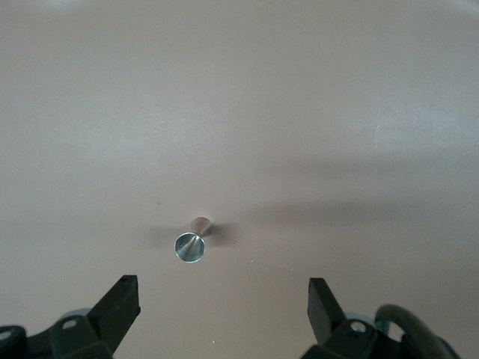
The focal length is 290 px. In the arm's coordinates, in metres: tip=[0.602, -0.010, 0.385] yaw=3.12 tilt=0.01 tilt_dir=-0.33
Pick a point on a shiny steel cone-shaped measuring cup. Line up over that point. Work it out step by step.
Shiny steel cone-shaped measuring cup: pixel (190, 243)
Spot straight below the gripper: (239, 197)
Error right in the picture ≈ -0.083 m
Error up in the picture ≈ -0.066 m
Picture right, in the arm's axes = (cos(yaw), sin(yaw)) = (cos(3.12), sin(3.12)) = (-1.000, 0.022)
Picture up, in the arm's axes = (-sin(yaw), cos(yaw)) = (-0.022, -1.000)
Move = error right * picture right + error up * picture up = -0.083 * (-1.000, 0.022) + (-0.066) * (-0.022, -1.000) = (0.084, 0.064) m
Goal = tip + move = (0.602, -0.010) + (0.084, 0.064) = (0.686, 0.054) m
Length of the move = sqrt(0.084^2 + 0.064^2) = 0.106 m
Already lined up (within 0.02 m)? 0.106 >= 0.02, so no
